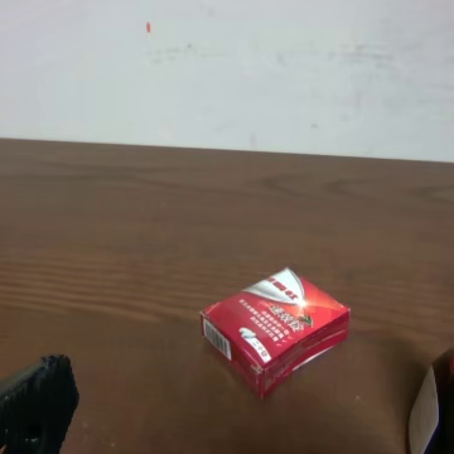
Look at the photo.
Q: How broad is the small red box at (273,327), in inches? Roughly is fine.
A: approximately 3 in
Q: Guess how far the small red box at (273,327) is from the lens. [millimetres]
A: approximately 279 mm
